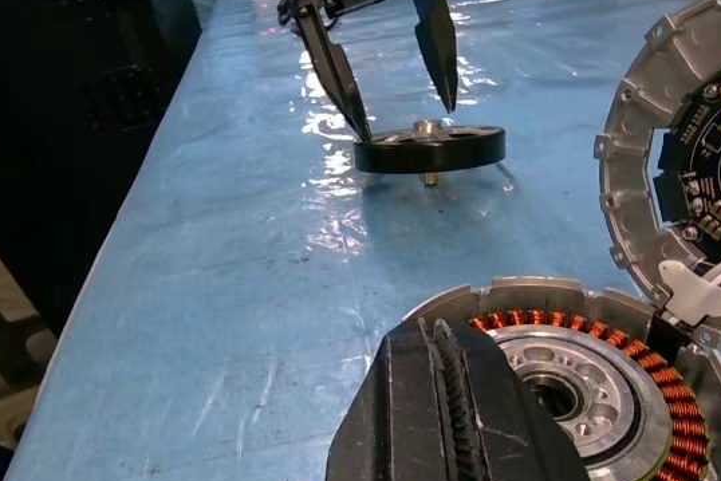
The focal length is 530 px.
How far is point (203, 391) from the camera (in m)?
0.202
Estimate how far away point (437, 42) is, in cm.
27.3
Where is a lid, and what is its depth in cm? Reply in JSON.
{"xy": [709, 232], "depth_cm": 14.4}
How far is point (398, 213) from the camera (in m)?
0.289
